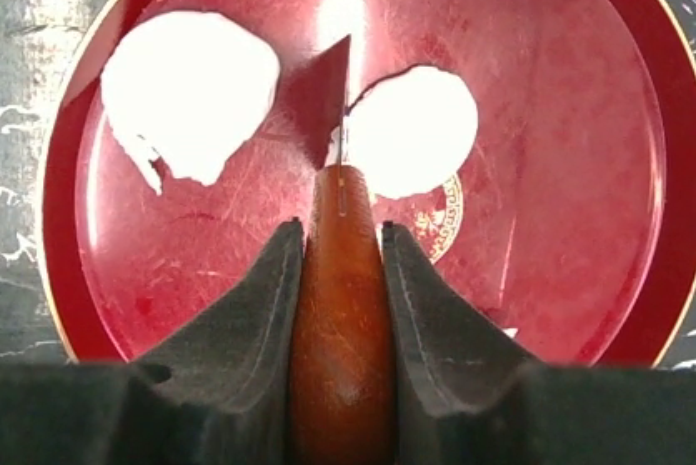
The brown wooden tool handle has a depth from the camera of 9.0 centimetres.
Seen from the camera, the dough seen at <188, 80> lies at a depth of 30.7 centimetres.
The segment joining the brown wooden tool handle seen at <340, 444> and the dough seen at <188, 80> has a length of 23.6 centimetres.
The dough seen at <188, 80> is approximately 6.5 centimetres in width.
